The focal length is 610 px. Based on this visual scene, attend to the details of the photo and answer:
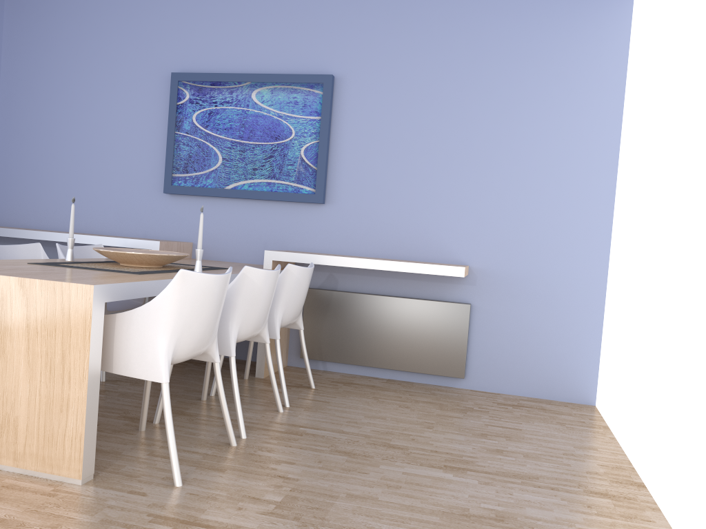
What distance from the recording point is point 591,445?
10.2 ft

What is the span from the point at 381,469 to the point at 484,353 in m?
1.77

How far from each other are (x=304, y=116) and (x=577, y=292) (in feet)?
7.27

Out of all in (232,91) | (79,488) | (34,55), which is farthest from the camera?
(34,55)

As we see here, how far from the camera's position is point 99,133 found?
189 inches

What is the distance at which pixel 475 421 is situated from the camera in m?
3.40

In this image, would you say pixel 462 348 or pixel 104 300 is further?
pixel 462 348

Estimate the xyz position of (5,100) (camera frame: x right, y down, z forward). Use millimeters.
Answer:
(-2834, -1342, 4992)

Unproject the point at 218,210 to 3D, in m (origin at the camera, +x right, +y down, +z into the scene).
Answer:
(-1.01, -0.40, 4.57)

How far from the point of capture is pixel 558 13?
3986 mm

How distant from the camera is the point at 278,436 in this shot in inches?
113

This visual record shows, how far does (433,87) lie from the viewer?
4.18m

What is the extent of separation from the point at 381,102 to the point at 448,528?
9.82ft

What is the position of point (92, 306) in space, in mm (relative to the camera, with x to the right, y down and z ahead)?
(-919, 149, 2153)

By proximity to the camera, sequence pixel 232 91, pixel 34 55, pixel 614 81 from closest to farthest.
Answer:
pixel 614 81
pixel 232 91
pixel 34 55

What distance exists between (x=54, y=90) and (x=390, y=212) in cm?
290

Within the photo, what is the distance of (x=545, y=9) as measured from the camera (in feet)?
13.1

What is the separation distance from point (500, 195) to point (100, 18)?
3.37 metres

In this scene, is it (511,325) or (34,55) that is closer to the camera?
(511,325)

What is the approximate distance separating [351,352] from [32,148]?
309 cm

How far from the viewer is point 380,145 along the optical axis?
4275 millimetres

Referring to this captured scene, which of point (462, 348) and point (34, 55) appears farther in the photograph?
point (34, 55)

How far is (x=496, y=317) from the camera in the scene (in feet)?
13.5
